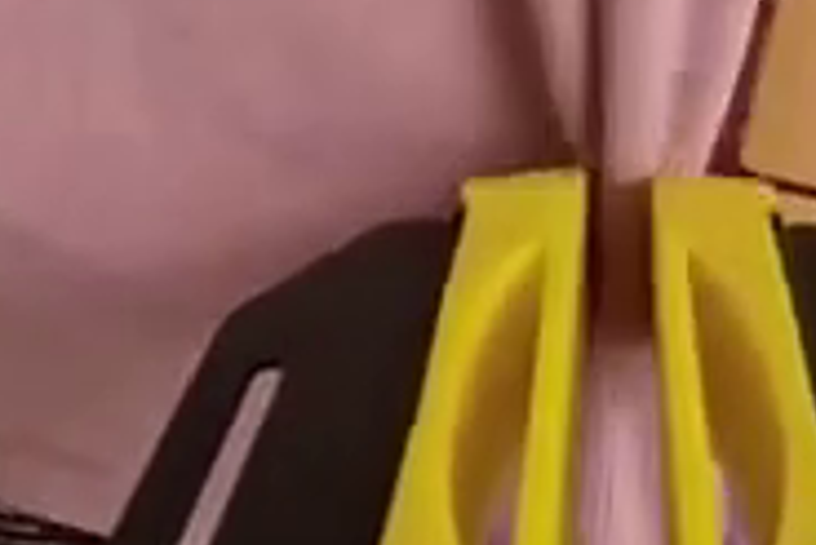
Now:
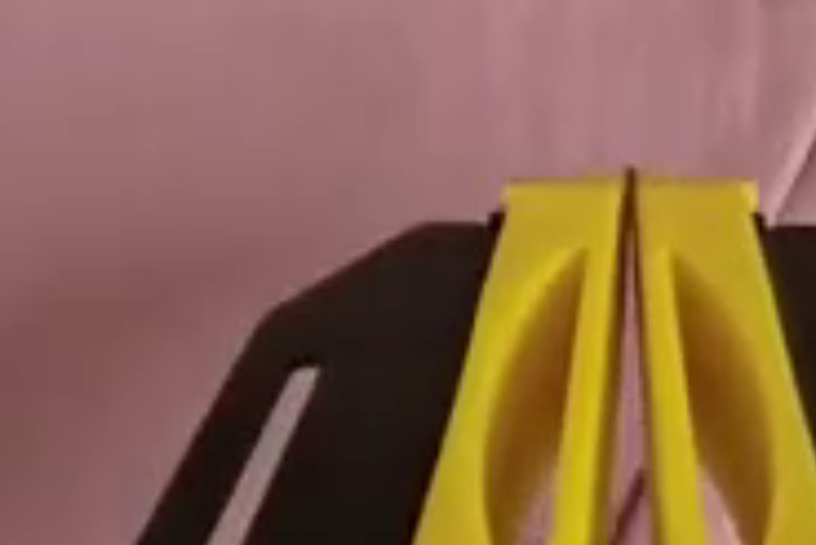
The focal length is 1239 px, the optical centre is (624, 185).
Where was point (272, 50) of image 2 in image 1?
out of view
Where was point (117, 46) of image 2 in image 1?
out of view
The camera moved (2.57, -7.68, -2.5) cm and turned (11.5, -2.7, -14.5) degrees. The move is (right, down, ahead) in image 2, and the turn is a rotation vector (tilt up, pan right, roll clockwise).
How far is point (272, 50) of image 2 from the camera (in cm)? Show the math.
Match in image 1: out of view, so can't triangulate
Depth by eye: about 24.1 cm
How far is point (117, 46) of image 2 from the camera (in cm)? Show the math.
Match in image 1: out of view, so can't triangulate
Depth by eye: about 24.6 cm
